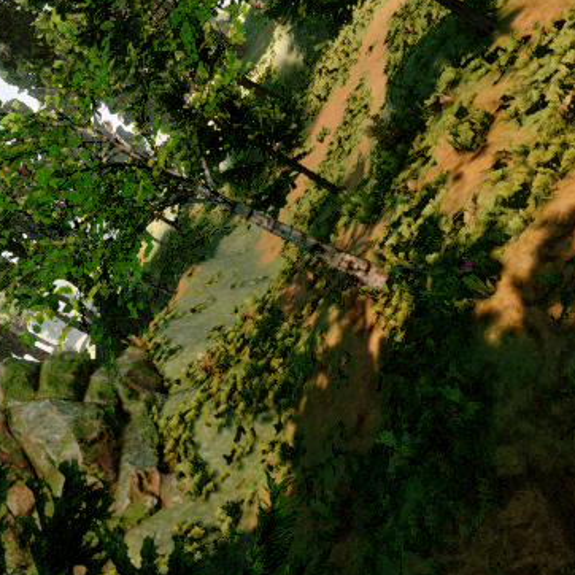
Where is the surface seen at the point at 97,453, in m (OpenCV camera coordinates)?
(-4.03, 3.42, 10.76)

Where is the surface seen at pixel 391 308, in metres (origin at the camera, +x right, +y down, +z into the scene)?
(1.54, 0.26, 8.44)

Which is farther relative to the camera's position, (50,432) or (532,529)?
(50,432)

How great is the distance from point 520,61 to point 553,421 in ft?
17.1

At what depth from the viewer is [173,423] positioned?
37.7 ft

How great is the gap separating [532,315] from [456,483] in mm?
1708

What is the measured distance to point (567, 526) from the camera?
4423mm

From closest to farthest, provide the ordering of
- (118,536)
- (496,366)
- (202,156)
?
(118,536) < (496,366) < (202,156)

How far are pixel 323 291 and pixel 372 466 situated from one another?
15.0 feet

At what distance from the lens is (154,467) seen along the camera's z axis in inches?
422

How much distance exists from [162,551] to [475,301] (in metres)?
6.95

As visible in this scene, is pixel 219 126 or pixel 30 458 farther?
pixel 219 126

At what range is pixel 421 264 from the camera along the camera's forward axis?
697cm

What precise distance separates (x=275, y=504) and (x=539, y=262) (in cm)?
381

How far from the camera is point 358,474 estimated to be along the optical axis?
744 cm

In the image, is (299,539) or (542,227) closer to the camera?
(542,227)

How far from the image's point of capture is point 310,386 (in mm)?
9734

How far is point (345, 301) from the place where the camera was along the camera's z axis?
32.3 ft

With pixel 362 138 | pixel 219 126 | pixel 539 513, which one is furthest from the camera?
pixel 362 138

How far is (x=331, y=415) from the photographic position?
8.96 m

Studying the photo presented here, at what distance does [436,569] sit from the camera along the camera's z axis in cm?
510

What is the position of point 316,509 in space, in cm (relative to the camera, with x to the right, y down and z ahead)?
(30, 287, 743)

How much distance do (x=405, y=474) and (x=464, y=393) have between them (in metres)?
1.19
